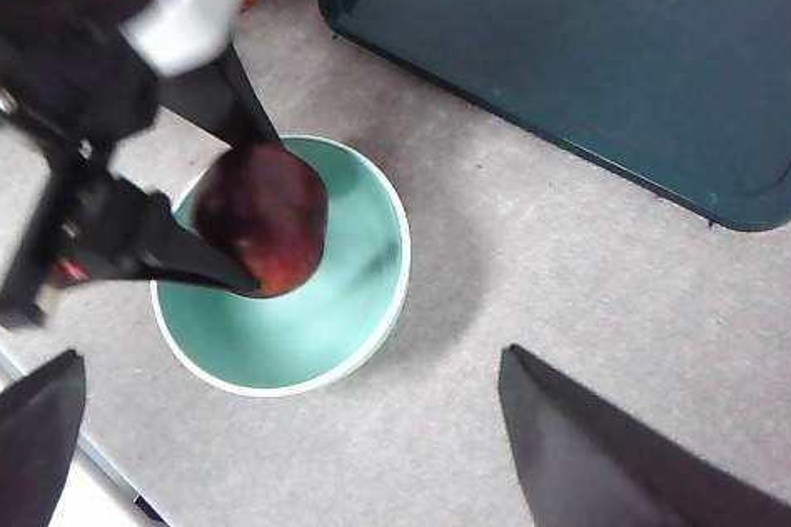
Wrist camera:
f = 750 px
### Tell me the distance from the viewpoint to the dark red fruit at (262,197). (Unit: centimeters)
27.3 cm

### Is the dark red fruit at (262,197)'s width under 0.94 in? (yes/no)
No

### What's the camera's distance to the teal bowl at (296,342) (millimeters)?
361 mm

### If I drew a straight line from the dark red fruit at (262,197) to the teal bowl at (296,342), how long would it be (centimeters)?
11.3 cm

